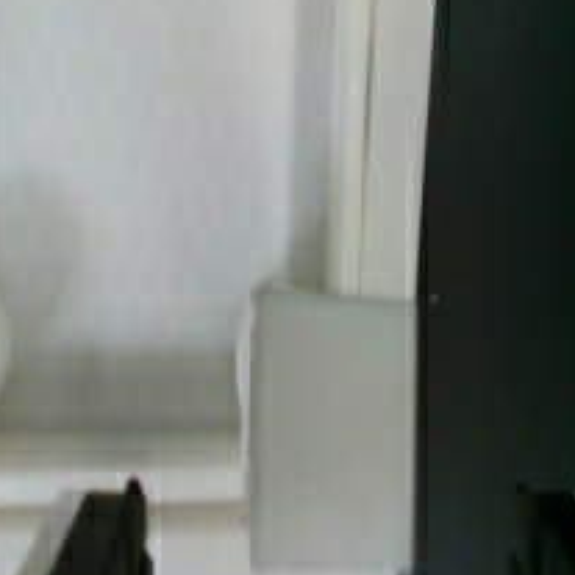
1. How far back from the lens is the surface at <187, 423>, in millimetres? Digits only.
176
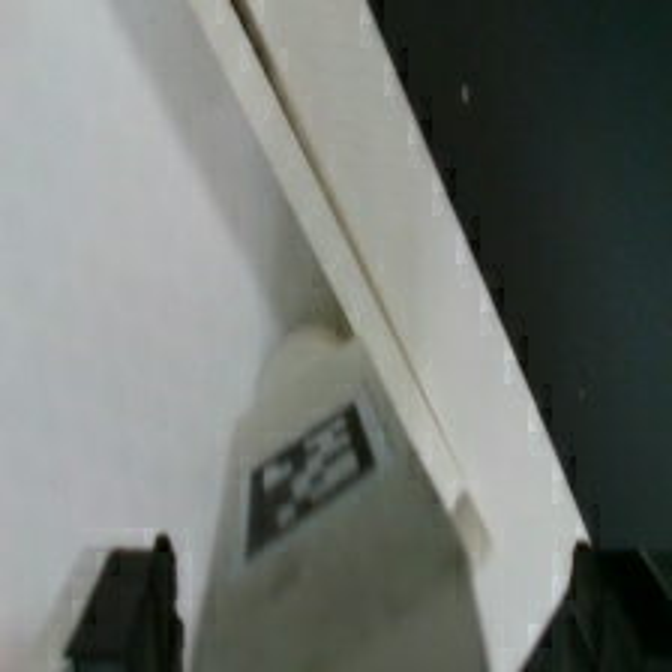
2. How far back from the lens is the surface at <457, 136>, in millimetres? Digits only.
138
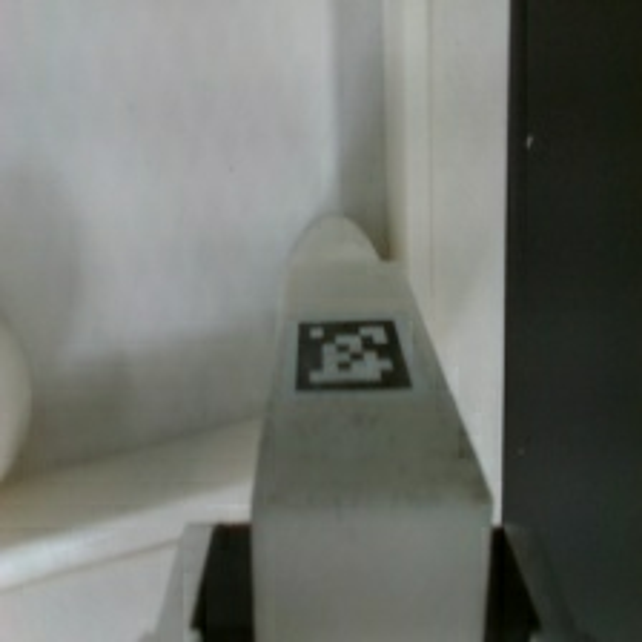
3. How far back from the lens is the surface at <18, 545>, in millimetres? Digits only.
128
